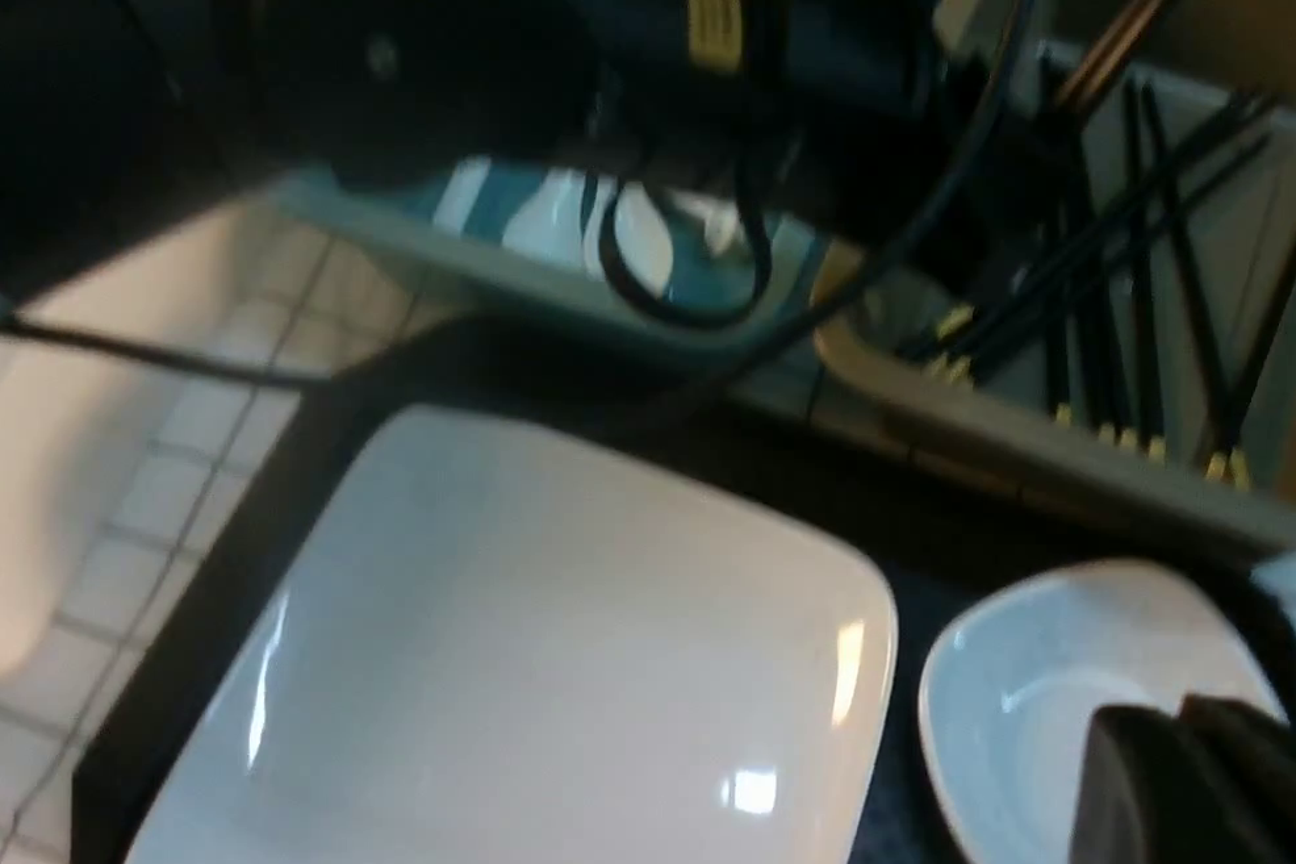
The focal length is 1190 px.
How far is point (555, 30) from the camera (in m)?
0.27
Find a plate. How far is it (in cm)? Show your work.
Location: (1104, 633)
Edges: (955, 838), (1196, 589)
Apparent size = sqrt((1196 - 955)^2 + (838 - 589)^2) = 347 px
Actual size: about 13.4 cm
Depth = focal length * actual size / apparent size = 1190 * 13.4 / 347 = 46.0 cm
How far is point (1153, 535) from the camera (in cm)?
47.3
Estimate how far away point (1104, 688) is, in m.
0.46
